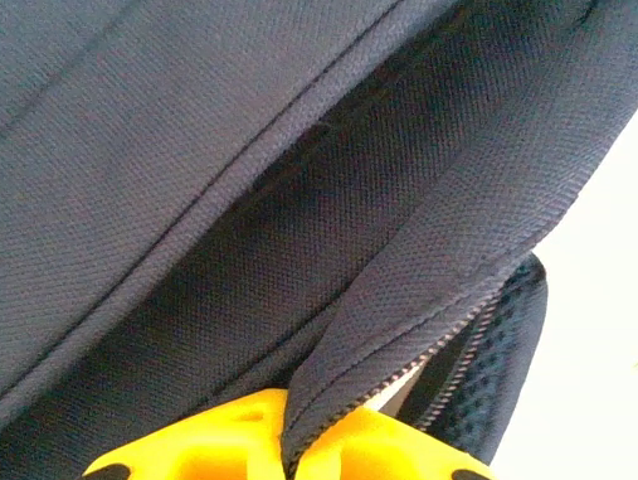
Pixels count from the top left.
Prompt: I'm trying to tell which is farther from the camera, point <105, 408> or point <517, 139>.
Response: point <105, 408>

Prompt: I'm trying to tell which is farther from the camera, point <438, 203> or point <131, 397>.
Response: point <131, 397>

Prompt: I'm trying to tell which is farther from the camera, the navy fabric at <428, 290> or point <482, 325>.
Response: point <482, 325>

